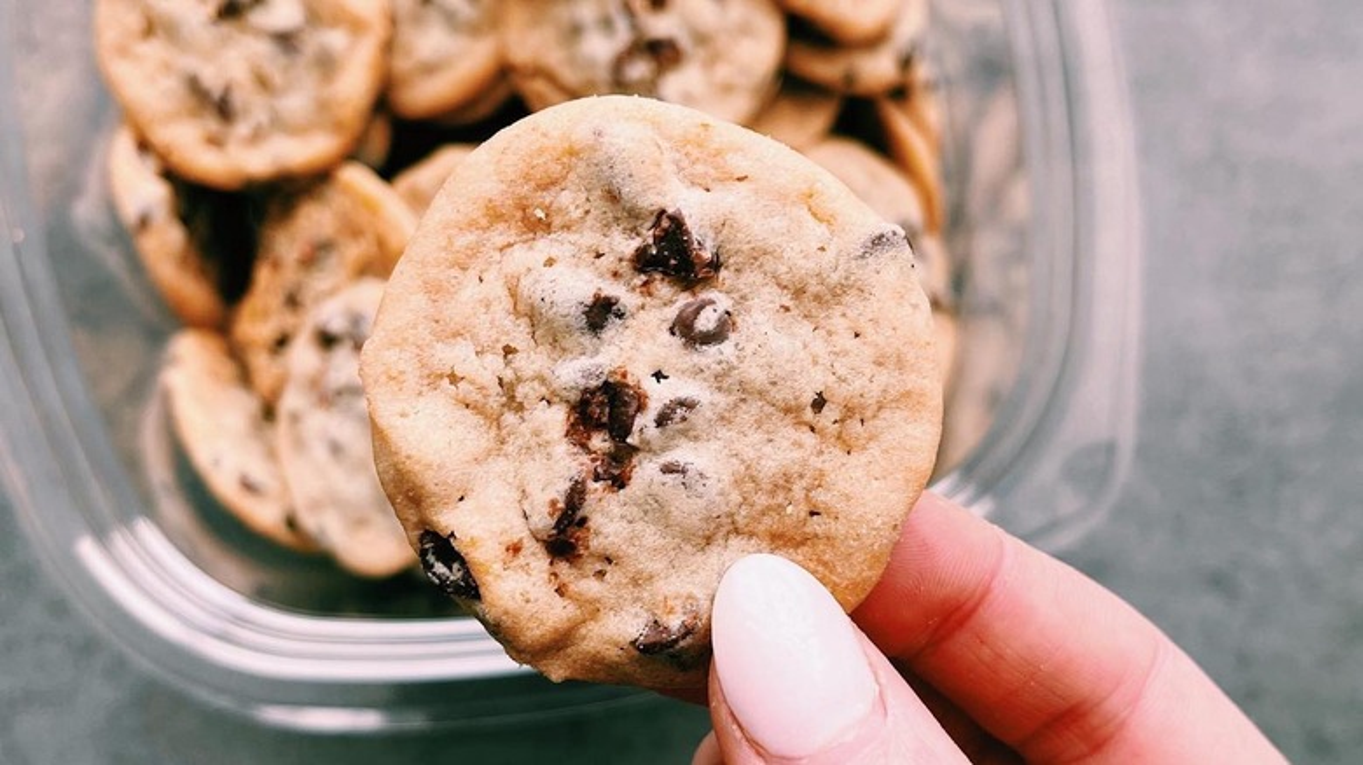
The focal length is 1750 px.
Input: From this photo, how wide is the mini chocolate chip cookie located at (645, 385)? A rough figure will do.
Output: Best guess: 5 centimetres.
